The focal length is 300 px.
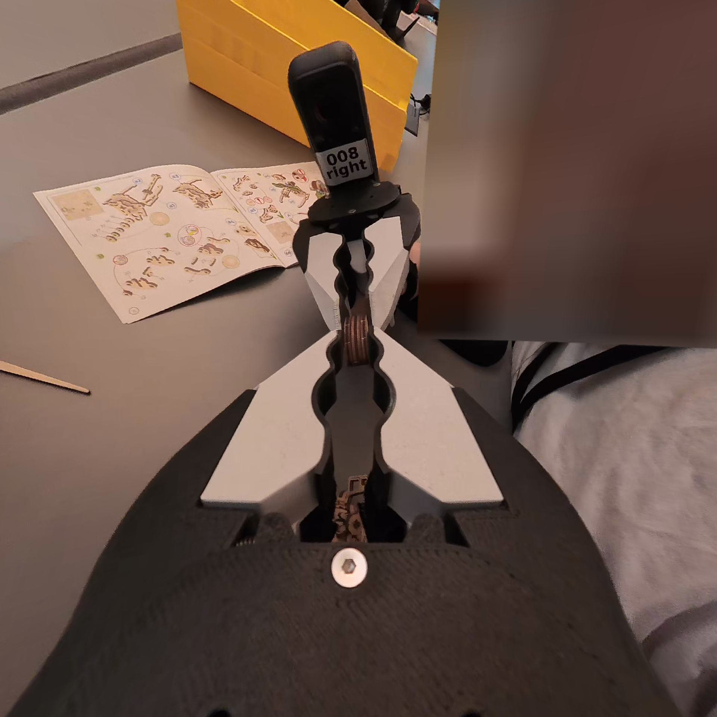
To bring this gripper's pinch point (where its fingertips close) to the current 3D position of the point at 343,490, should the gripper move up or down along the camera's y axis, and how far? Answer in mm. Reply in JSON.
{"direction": "down", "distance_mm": 120}

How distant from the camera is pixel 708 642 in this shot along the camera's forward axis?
191 millimetres

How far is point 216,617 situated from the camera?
1.76 inches

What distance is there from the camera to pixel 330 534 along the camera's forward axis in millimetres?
218

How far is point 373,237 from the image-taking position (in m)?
0.198

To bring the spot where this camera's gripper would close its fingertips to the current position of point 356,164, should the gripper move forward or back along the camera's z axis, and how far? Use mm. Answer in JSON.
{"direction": "forward", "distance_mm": 81}

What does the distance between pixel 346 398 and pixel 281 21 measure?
594 mm

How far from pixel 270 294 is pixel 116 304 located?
120 millimetres

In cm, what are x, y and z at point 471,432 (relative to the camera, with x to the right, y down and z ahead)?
(3.0, 2.0, 8.0)

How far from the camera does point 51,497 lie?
0.172 m

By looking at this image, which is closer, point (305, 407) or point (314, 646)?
point (314, 646)

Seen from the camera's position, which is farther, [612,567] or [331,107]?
[612,567]

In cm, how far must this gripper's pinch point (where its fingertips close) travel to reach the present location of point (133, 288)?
20.5

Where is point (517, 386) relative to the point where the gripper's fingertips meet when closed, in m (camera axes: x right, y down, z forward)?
(0.185, 0.047, 0.198)

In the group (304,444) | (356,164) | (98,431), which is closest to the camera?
(304,444)

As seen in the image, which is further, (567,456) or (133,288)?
(567,456)

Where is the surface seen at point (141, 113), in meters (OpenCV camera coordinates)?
(-0.240, -0.271, 0.333)

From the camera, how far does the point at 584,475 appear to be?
271 mm

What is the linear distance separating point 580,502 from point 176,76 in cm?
65.9

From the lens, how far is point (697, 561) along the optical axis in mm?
208

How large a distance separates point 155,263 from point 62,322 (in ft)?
0.260

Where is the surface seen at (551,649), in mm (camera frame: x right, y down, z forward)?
(27, 40, 42)

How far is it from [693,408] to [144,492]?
36.6 centimetres

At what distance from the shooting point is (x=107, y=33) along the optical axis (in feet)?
1.213

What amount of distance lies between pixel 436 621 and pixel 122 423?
0.231 meters

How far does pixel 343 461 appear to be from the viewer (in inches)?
9.84

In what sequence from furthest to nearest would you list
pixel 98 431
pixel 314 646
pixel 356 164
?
pixel 356 164 → pixel 98 431 → pixel 314 646
